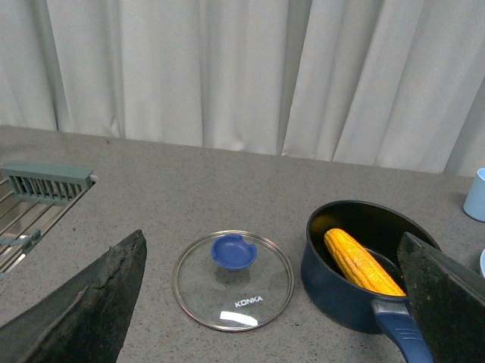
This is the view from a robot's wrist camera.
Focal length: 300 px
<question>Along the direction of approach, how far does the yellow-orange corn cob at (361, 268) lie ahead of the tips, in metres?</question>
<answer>0.192 m</answer>
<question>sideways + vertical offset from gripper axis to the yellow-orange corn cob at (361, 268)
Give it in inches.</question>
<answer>right 5.4 in and down 8.2 in</answer>
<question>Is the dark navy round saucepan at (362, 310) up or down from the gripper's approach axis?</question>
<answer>down</answer>
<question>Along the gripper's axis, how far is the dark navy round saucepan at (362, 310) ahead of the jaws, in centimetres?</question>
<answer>14.5 cm</answer>
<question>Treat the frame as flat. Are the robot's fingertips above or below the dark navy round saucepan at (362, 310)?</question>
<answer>above</answer>
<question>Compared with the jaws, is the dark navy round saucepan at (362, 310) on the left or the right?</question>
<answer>right</answer>
